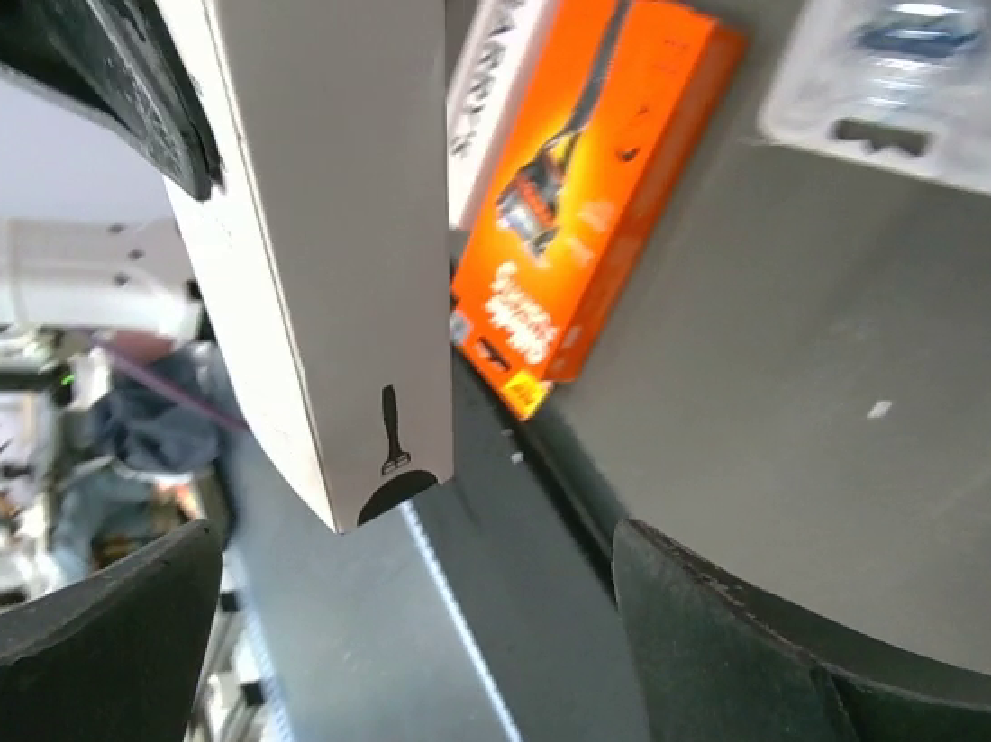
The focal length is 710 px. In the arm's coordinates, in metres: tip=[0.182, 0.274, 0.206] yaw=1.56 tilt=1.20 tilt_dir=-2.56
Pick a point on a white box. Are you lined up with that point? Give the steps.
White box: pixel (316, 244)
Spot straight below the gripper: (851, 498)
Offset right in the image ≈ 0.021 m (measured in the arm's xy plane; from this camera angle, the point appears left of the landing spot)
Offset up in the image ≈ 0.050 m
Image right, in the arm's axes = (cos(yaw), sin(yaw)) = (cos(1.56), sin(1.56)) = (0.011, 1.000)
Image up, in the arm's axes = (-sin(yaw), cos(yaw)) = (-1.000, 0.011)
Move = offset right × image right + offset up × image up = 0.021 × (0.011, 1.000) + 0.050 × (-1.000, 0.011) = (-0.050, 0.022) m
Goal = tip + move = (0.182, 0.274) + (-0.050, 0.022) = (0.132, 0.296) m
Length of the move = √((-0.050)² + 0.022²) = 0.055 m
Lined up (within 0.02 m)? 0.055 ≥ 0.02, so no
